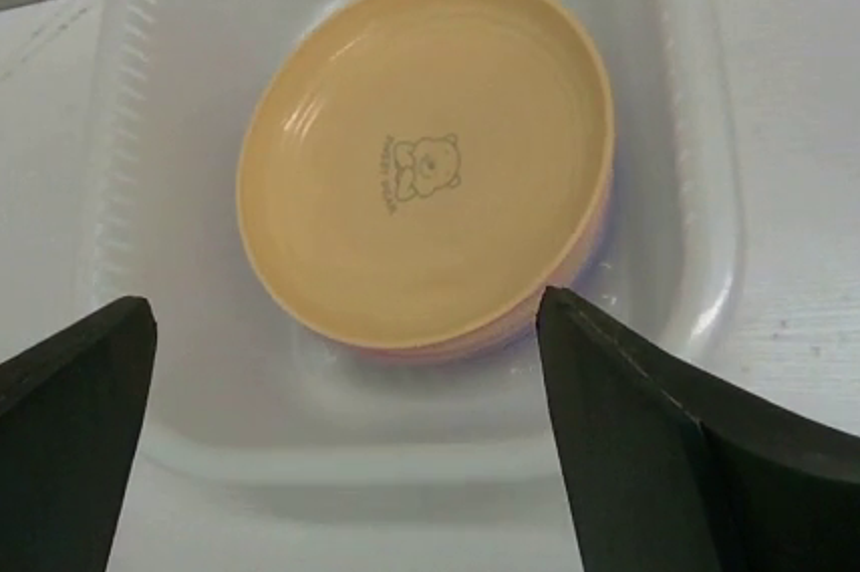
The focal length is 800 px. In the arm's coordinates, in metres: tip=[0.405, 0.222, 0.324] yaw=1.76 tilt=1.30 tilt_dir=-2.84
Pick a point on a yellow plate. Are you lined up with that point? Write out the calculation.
Yellow plate: pixel (430, 146)
Where the gripper would land if it went straight down: (592, 455)
Error right in the image ≈ -0.059 m
Error up in the image ≈ 0.158 m
Image right, in the arm's axes = (cos(yaw), sin(yaw)) = (cos(1.76), sin(1.76)) = (-0.188, 0.982)
Image up, in the arm's axes = (-sin(yaw), cos(yaw)) = (-0.982, -0.188)
Move = error right × image right + error up × image up = -0.059 × (-0.188, 0.982) + 0.158 × (-0.982, -0.188) = (-0.144, -0.088) m
Target = tip + move = (0.405, 0.222) + (-0.144, -0.088) = (0.261, 0.134) m
Length of the move = √((-0.144)² + (-0.088)²) = 0.169 m
Lined up (within 0.02 m)? 0.169 ≥ 0.02, so no
